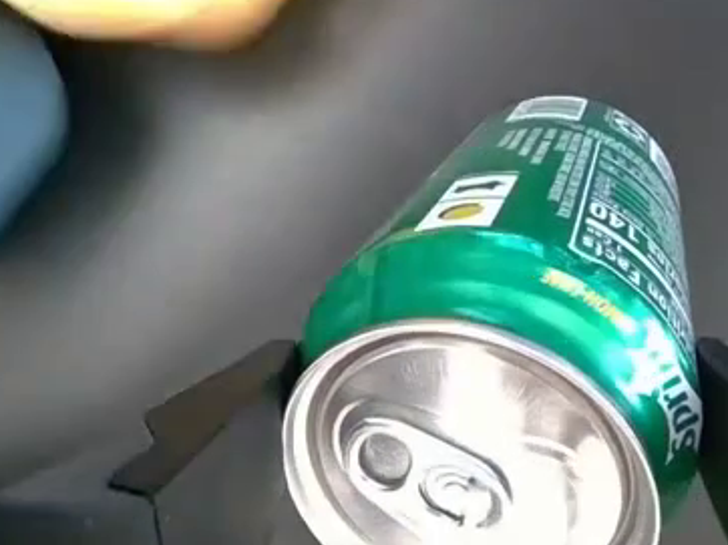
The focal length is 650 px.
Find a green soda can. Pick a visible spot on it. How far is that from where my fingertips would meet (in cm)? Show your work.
Where the fingertips would meet: at (488, 369), depth ≈ 11.0 cm
Green soda can: at (533, 320), depth ≈ 8.2 cm
Ahead = object depth - fingertip depth = 8.2 - 11.0 = -2.8 cm
Right of the fingertips ≈ 0.3 cm
Down from the fingertips ≈ -1.1 cm
Total distance = sqrt(ahead^2 + right^2 + down^2) = sqrt((-2.8)^2 + 0.3^2 + (-1.1)^2) = 3.0 cm
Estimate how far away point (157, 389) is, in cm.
34.7
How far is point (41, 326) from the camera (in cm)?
33.8
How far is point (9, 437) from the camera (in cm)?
34.8
